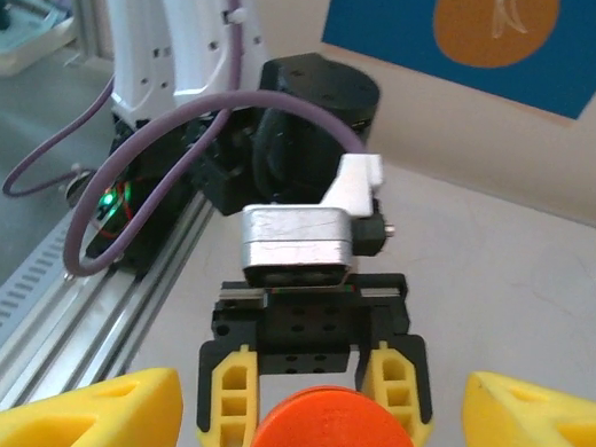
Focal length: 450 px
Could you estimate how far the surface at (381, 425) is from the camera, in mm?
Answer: Roughly 124 millimetres.
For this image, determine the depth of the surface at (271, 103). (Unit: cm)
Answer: Roughly 19.4 centimetres.
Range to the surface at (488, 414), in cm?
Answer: Roughly 8.0 centimetres.
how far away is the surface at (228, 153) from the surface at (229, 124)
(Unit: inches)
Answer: Roughly 0.7 inches.
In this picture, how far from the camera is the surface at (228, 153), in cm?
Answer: Roughly 30.5 centimetres.
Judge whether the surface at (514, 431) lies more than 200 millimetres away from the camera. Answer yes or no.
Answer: No.
